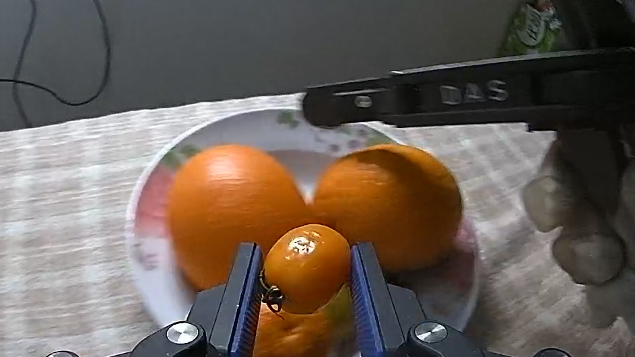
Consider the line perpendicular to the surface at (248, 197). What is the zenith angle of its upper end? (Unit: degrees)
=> Approximately 16 deg
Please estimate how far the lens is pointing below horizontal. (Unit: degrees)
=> Approximately 44 deg
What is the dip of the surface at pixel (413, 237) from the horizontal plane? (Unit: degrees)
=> Approximately 69 deg
